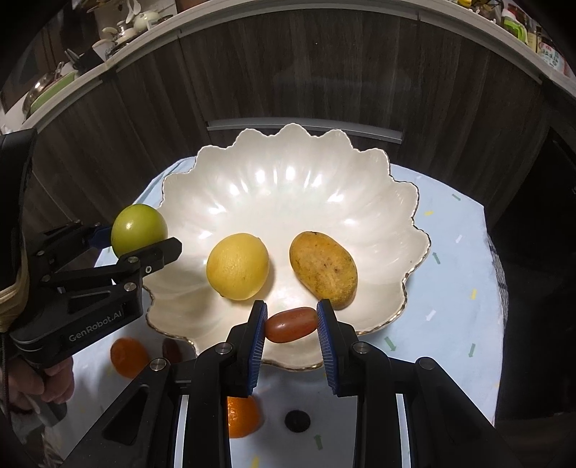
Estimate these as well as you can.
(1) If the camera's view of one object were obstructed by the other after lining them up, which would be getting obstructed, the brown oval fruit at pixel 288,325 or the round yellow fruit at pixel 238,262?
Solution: the round yellow fruit
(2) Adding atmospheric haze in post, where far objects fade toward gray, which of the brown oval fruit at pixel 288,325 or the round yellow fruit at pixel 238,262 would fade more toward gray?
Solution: the round yellow fruit
